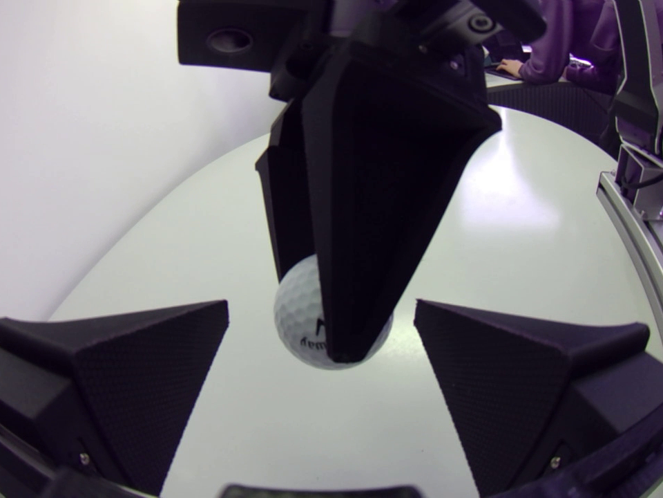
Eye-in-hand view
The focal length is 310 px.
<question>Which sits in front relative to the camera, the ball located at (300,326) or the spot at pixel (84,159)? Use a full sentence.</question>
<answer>Between the ball located at (300,326) and the spot at pixel (84,159), the one more in the foreground is the ball located at (300,326).</answer>
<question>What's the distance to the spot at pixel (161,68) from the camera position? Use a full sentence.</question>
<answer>Measured from the camera, the spot at pixel (161,68) is 0.630 meters away.</answer>
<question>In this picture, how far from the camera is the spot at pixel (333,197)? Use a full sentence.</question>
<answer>The distance from the camera to the spot at pixel (333,197) comes out to 0.072 meters.</answer>
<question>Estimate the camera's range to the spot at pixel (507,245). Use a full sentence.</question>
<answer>The spot at pixel (507,245) has a depth from the camera of 0.322 meters.</answer>
